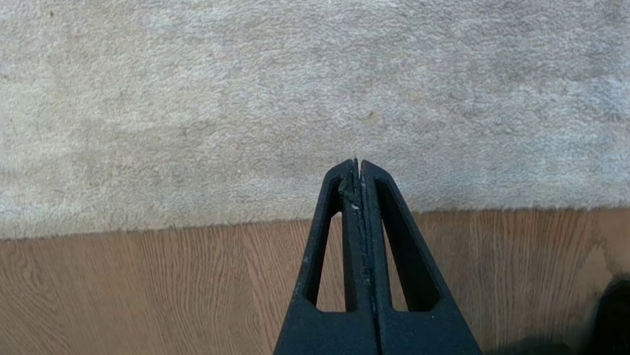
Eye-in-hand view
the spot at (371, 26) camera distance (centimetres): 41.4
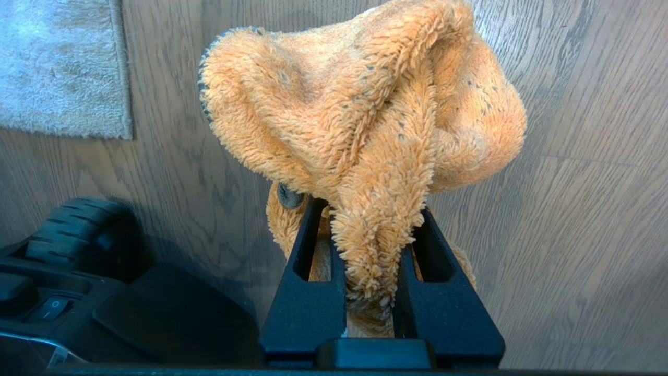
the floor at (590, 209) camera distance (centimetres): 46.1
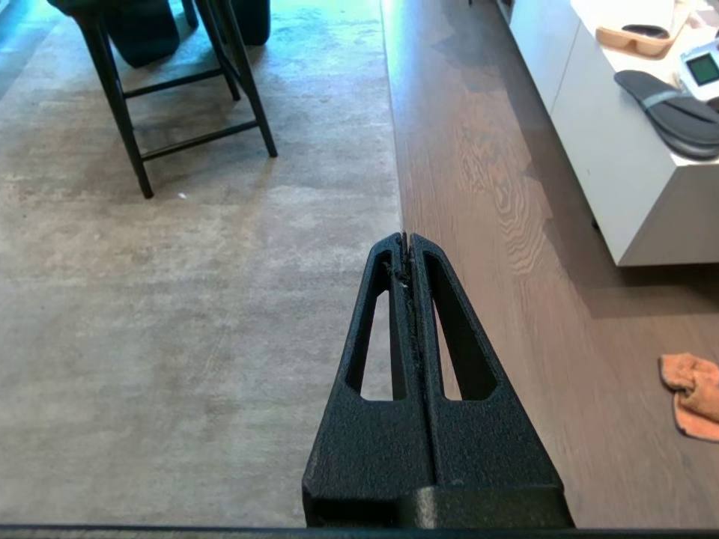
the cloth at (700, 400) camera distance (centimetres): 97.4
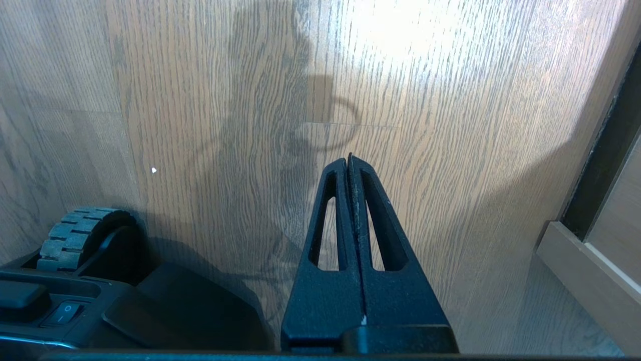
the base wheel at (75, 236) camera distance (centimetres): 39.9
